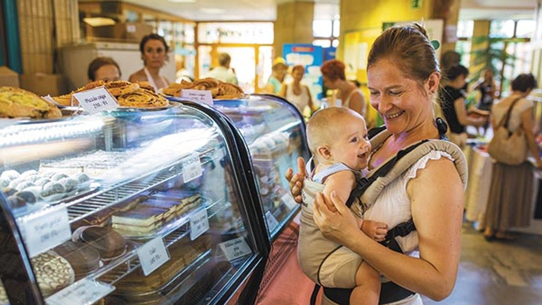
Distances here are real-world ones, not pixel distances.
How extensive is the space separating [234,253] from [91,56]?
3634mm

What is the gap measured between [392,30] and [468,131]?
7.64 meters

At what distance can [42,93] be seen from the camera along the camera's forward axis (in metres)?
4.21

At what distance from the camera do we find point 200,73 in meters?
15.5

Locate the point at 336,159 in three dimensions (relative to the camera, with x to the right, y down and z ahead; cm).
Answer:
(23, 3, 147)

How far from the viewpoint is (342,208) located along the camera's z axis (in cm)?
123

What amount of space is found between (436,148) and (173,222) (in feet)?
3.27

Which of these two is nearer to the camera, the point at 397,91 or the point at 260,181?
the point at 397,91

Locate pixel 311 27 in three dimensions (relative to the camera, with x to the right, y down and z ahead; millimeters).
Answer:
(1122, -3461, 11719)

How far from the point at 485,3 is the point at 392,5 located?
633cm

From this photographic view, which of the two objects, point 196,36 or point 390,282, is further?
point 196,36

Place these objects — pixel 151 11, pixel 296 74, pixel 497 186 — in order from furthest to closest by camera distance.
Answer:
pixel 151 11 → pixel 296 74 → pixel 497 186

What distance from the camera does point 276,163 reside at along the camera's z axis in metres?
2.67

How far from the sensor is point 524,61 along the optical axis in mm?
12594

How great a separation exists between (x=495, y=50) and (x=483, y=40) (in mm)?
557

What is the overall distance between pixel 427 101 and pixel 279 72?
6451 millimetres

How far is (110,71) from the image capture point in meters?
3.59

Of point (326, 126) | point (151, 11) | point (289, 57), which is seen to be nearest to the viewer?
point (326, 126)

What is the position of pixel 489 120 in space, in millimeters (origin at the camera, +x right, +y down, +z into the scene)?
(3986, -590, 7727)

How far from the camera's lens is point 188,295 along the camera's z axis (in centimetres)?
151

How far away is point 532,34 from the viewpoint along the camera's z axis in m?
7.18

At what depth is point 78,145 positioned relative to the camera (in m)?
1.75

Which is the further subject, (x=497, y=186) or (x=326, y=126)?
(x=497, y=186)
